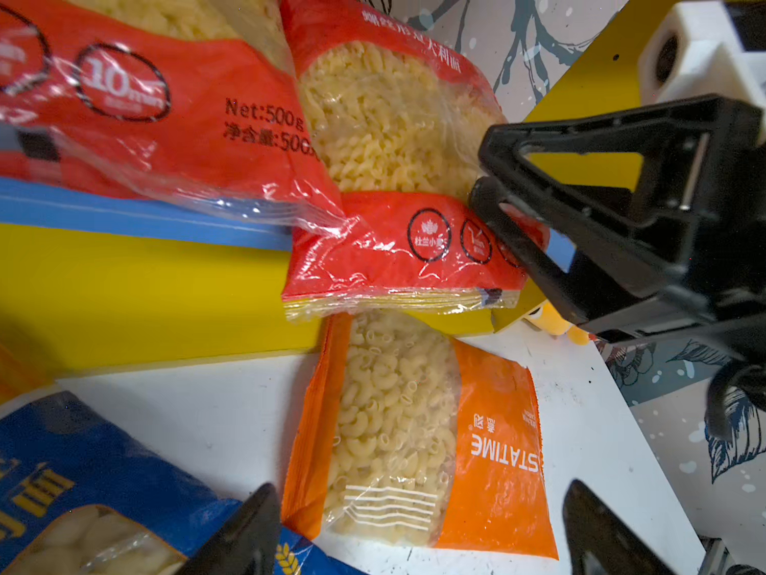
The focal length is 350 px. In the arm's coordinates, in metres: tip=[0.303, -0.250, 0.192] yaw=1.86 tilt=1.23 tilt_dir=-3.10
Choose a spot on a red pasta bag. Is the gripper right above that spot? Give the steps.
Red pasta bag: at (123, 98)
Going straight down, the gripper lands at: (243, 557)
Error right in the picture ≈ -0.104 m
Error up in the picture ≈ 0.085 m
Picture right, in the arm's axes = (cos(yaw), sin(yaw)) = (cos(1.86), sin(1.86)) = (-0.285, 0.958)
Picture up, in the arm's axes = (-sin(yaw), cos(yaw)) = (-0.958, -0.285)
Move = error right × picture right + error up × picture up = -0.104 × (-0.285, 0.958) + 0.085 × (-0.958, -0.285) = (-0.052, -0.124) m
New position = tip + move = (0.303, -0.250) + (-0.052, -0.124) = (0.251, -0.374) m
Distance to move = √((-0.052)² + (-0.124)²) = 0.134 m
Lined up (within 0.02 m)? 0.134 ≥ 0.02, so no
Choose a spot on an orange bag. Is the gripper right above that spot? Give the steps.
Orange bag: at (416, 465)
Going straight down, the gripper lands at: (243, 557)
Error right in the picture ≈ 0.099 m
Error up in the picture ≈ 0.055 m
Picture right, in the arm's axes = (cos(yaw), sin(yaw)) = (cos(1.86), sin(1.86)) = (-0.285, 0.958)
Picture up, in the arm's axes = (-sin(yaw), cos(yaw)) = (-0.958, -0.285)
Move = error right × picture right + error up × picture up = 0.099 × (-0.285, 0.958) + 0.055 × (-0.958, -0.285) = (-0.081, 0.079) m
New position = tip + move = (0.303, -0.250) + (-0.081, 0.079) = (0.222, -0.171) m
Distance to move = √((-0.081)² + 0.079²) = 0.113 m
Lined up (within 0.02 m)? 0.113 ≥ 0.02, so no
